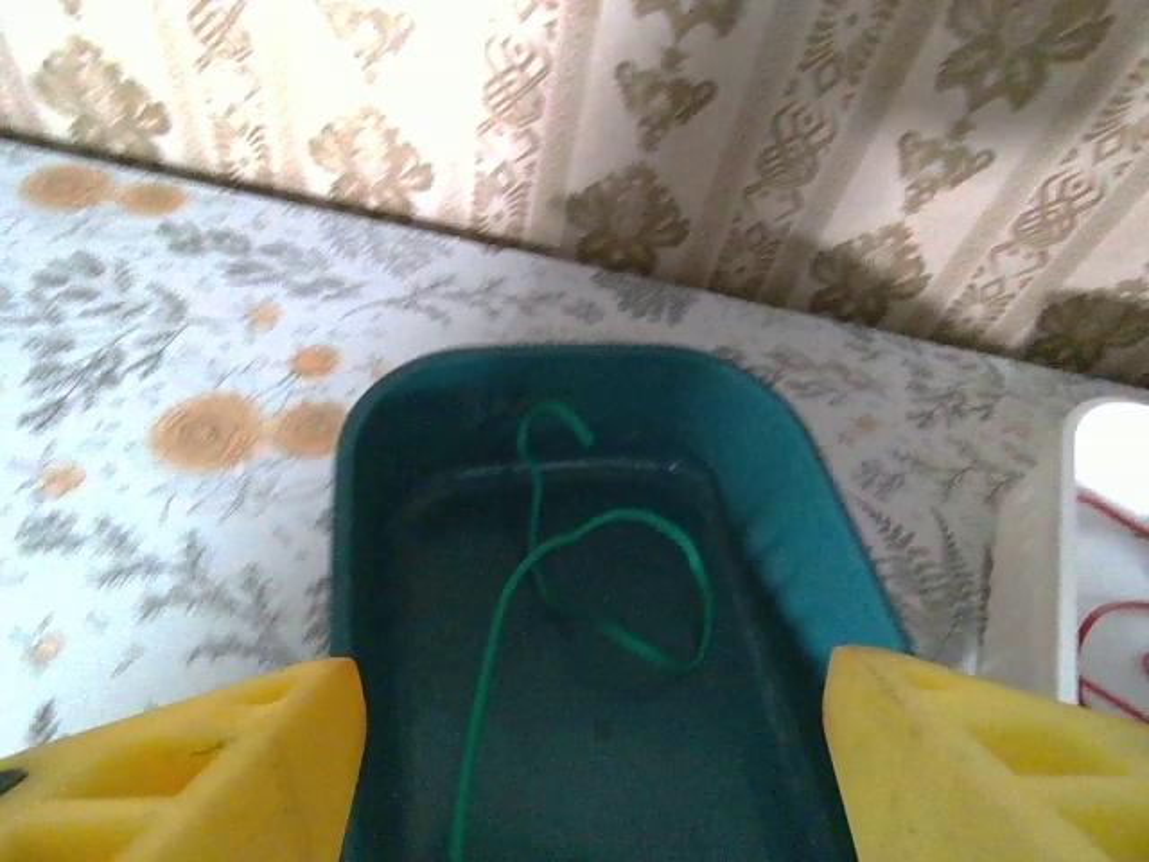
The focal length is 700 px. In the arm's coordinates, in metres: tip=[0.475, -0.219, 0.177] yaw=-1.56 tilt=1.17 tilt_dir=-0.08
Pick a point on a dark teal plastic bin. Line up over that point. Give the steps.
Dark teal plastic bin: pixel (607, 758)
Going straight down, the gripper lands: below the picture
Offset right in the picture ~ 0.038 m
Offset up in the picture ~ 0.033 m
Picture right, in the arm's axes = (cos(yaw), sin(yaw)) = (cos(-1.56), sin(-1.56)) = (0.011, -1.000)
Picture up, in the arm's axes = (-sin(yaw), cos(yaw)) = (1.000, 0.011)
Move = offset right * picture right + offset up * picture up = 0.038 * (0.011, -1.000) + 0.033 * (1.000, 0.011) = (0.033, -0.038) m
New position = tip + move = (0.475, -0.219) + (0.033, -0.038) = (0.508, -0.257) m
Distance to move = sqrt(0.033**2 + (-0.038)**2) = 0.050 m
Already lined up (within 0.02 m)? 0.050 >= 0.02, so no
